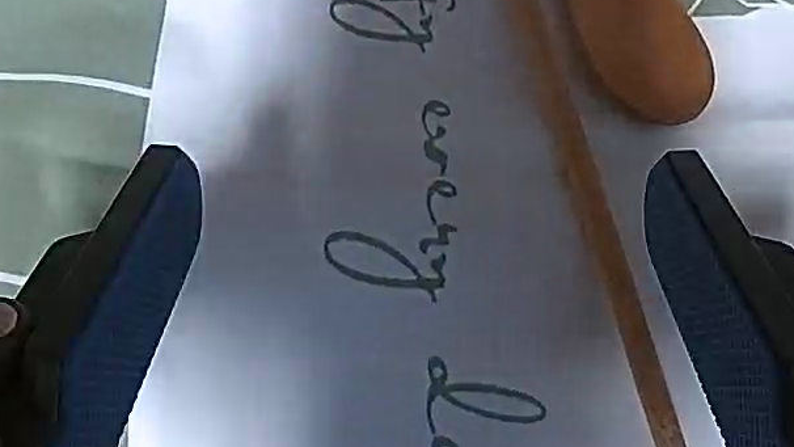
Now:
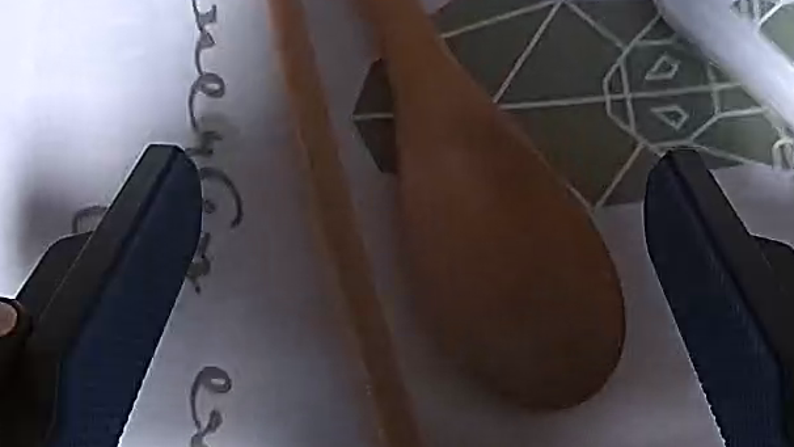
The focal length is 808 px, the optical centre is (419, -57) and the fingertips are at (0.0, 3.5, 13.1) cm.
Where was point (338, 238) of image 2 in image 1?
[525, 19]
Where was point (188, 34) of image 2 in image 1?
out of view
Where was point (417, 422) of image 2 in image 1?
[584, 131]
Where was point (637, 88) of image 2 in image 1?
out of view
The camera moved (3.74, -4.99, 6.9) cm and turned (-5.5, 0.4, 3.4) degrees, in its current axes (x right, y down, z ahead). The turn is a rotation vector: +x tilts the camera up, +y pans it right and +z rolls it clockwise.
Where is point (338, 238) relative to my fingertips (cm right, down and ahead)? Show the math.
Match in image 1: (525, 19)
Lens distortion: small
Without the rotation = (525, 19) rotated by (5.5, -0.4, -3.4) degrees = (521, -65)
Shift in y = -65 - 238 = -303 px
Pixels from centre = -65 - (-57) = -8 px
Depth = (focal length × move down - pixels from centre × move ahead) / shift = (808 × (-4.99) - (-8) × 6.9) / (-303) = (-4031.92 - (-55.2)) / (-303) = -3976.72 / (-303) = 13.1 cm
Right of the camera ≈ -1.4 cm
Down from the camera ≈ 5.0 cm
Offset = (right, down, depth) - fingertips = (-1.4, 5.0, 13.1) - (0.0, 3.5, 13.1) = (-1.4, 1.5, 0.0) cm
Would the fingertips close on that exact spot? maybe
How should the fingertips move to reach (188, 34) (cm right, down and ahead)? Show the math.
Match in image 1: out of view, so can't triangulate
Depth ≈ 14.1 cm
Right of the camera ≈ -4.2 cm
Down from the camera ≈ 1.6 cm
Offset = (right, down, depth) - fingertips = (-4.2, 1.6, 14.1) - (0.0, 3.5, 13.1) = (-4.2, -1.9, 1.0) cm
Would the fingertips close on that exact spot? no
